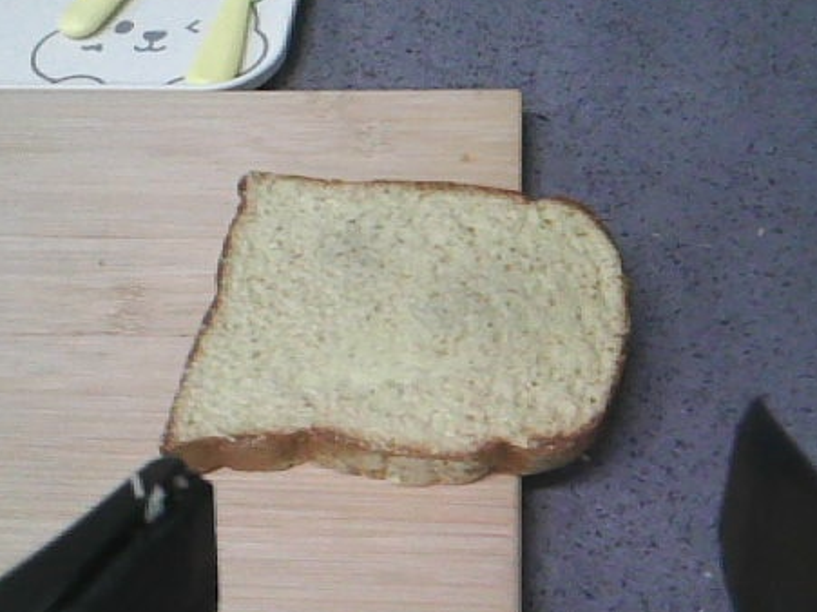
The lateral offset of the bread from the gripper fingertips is 15 millimeters left.
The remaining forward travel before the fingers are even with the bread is 166 millimeters.
